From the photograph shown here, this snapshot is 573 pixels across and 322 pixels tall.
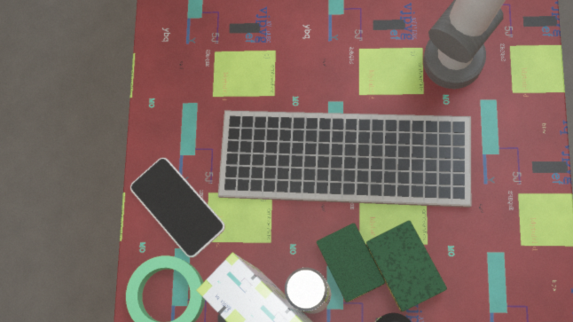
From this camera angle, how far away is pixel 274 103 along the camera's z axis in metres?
1.100

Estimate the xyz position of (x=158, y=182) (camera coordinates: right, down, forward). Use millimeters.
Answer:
(-189, 31, 1081)

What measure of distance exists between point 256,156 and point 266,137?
1.25 inches

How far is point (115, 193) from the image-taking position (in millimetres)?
2012

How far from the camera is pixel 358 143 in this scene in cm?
106.0

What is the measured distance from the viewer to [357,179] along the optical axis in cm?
104.5

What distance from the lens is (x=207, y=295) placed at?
808mm

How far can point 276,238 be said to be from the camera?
105.4cm

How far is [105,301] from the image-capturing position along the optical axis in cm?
194.8

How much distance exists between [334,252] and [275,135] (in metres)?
0.191

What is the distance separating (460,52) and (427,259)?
0.278m

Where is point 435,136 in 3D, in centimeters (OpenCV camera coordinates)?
(21.2, -3.5, 104.9)

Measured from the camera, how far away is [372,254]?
100.5 cm

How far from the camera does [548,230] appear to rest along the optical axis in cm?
102.2

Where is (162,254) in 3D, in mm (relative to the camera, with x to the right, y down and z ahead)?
(-180, 135, 1064)
